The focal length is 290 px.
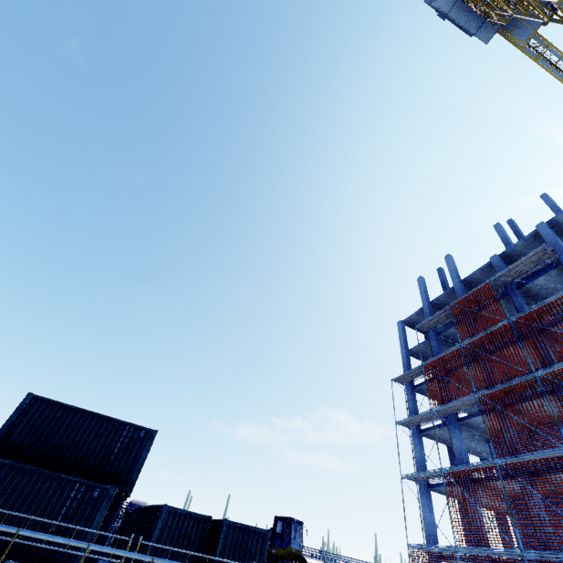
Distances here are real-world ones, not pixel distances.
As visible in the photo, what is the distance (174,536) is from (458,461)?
19.4 meters

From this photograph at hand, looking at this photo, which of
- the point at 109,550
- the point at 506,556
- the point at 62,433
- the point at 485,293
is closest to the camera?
the point at 109,550

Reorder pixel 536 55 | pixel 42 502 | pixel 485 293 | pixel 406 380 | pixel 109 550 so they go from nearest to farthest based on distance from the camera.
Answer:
pixel 109 550 < pixel 42 502 < pixel 485 293 < pixel 406 380 < pixel 536 55

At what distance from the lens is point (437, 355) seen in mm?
24341

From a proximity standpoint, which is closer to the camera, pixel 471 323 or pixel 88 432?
pixel 88 432

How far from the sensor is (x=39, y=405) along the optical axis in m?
13.7

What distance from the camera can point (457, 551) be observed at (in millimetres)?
17192

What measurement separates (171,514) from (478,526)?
55.6 ft

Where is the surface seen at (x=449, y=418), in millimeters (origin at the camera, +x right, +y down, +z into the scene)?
(13406, 10871, 23252)

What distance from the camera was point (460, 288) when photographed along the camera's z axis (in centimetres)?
2755

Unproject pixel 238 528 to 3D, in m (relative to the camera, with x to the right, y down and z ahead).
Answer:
(-2.04, 11.88, 14.26)

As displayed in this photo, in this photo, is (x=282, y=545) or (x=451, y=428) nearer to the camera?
(x=282, y=545)

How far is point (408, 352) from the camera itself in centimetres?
3098

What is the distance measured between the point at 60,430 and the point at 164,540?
6.78 meters

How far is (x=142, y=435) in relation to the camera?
47.5 feet

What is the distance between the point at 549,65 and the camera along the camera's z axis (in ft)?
109

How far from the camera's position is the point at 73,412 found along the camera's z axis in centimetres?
1395

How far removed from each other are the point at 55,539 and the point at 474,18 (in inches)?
1403

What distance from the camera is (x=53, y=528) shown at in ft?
35.1

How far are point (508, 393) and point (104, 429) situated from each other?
2394 cm

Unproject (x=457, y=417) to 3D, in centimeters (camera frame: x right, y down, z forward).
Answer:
(1399, 1075, 2313)

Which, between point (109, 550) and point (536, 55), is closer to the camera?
point (109, 550)

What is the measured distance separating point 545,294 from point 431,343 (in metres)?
9.68
